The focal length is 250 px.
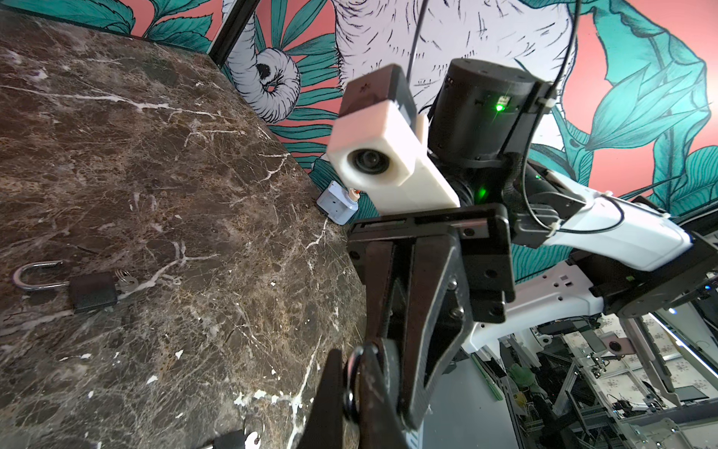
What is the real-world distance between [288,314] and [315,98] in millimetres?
514

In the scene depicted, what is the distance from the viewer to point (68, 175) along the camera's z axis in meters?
0.262

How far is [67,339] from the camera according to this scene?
20.6 centimetres

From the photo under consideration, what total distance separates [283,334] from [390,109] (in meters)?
0.341

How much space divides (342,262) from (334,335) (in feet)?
0.544

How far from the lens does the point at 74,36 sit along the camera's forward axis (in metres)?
0.351

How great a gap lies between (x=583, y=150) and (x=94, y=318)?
837 mm

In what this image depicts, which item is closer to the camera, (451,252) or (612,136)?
(451,252)

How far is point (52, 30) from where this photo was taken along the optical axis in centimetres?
33.1

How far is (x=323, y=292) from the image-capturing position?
18.43 inches

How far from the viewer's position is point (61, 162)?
0.263m

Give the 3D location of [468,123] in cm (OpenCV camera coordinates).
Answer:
(7.6, -6.6, 18.0)

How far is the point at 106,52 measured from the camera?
380 mm

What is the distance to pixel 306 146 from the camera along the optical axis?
0.710 meters

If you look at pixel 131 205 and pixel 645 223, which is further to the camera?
pixel 131 205

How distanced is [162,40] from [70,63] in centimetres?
26.7

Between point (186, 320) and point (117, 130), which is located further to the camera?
point (117, 130)

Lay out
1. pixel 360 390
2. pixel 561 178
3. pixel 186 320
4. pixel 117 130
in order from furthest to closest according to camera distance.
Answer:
pixel 117 130, pixel 186 320, pixel 561 178, pixel 360 390

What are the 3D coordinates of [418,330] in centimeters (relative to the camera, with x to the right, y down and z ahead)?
(2.8, 4.6, 12.2)

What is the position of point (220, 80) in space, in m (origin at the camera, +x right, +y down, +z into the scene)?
(-0.329, -0.318, 0.579)

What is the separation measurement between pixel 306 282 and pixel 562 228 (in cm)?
36.1

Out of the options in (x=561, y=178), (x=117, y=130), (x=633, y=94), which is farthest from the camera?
(x=633, y=94)

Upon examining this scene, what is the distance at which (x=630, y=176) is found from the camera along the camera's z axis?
57.0cm
